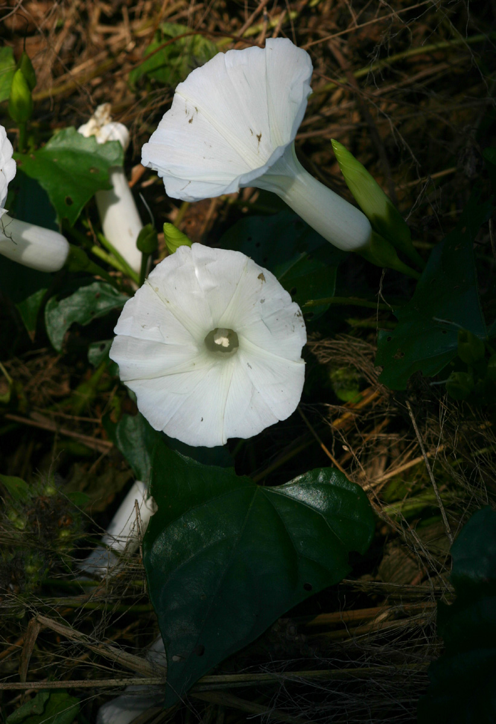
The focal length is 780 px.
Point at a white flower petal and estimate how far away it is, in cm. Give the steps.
Pixel: (192, 365)
Edges: (175, 253), (245, 437)
Size in pixels = √((245 − 175)² + (437 − 253)²) = 197 px
True size ≈ 7.7 cm
Distance from the camera = focal length × true size ÷ size in pixels = 780 × 7.7 ÷ 197 = 30.5 cm
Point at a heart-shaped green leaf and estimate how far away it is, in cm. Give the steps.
Pixel: (241, 555)
Edges: (156, 612), (347, 481)
Size in pixels = √((347 − 156)² + (612 − 481)²) = 232 px
True size ≈ 9.3 cm
Distance from the camera = focal length × true size ÷ size in pixels = 780 × 9.3 ÷ 232 = 31.3 cm
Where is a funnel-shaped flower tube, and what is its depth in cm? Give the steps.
Pixel: (248, 138)
Edges: (185, 82), (368, 240)
Size in pixels = √((368 − 185)² + (240 − 82)²) = 242 px
True size ≈ 9.6 cm
Distance from the camera = focal length × true size ÷ size in pixels = 780 × 9.6 ÷ 242 = 30.9 cm
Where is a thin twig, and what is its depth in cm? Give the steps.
Pixel: (431, 473)
Edges: (406, 401), (451, 542)
Size in pixels = √((451 − 406)² + (542 − 401)²) = 148 px
True size ≈ 6.1 cm
Distance from the camera = focal length × true size ÷ size in pixels = 780 × 6.1 ÷ 148 = 32.1 cm
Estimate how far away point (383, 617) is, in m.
0.331
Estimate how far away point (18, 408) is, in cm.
43.6
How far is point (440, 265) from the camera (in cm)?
32.5
